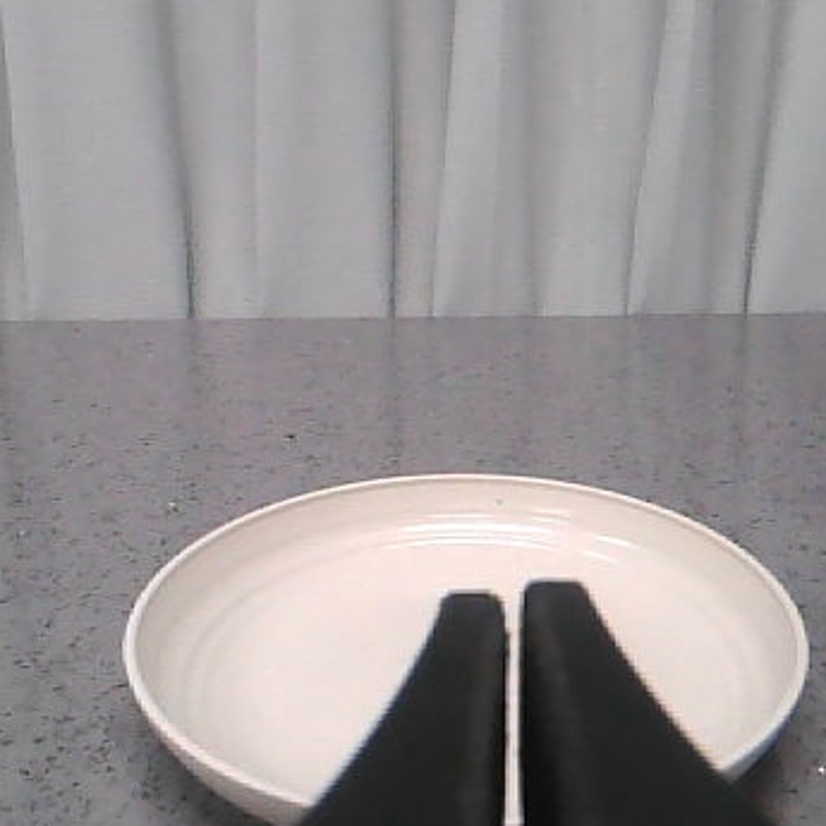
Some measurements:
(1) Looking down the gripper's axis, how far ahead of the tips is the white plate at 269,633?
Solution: In the pointing direction, the distance still to close between the jaws and the white plate at 269,633 is 220 mm.
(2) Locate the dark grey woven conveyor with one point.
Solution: I don't see the dark grey woven conveyor anywhere in the frame.
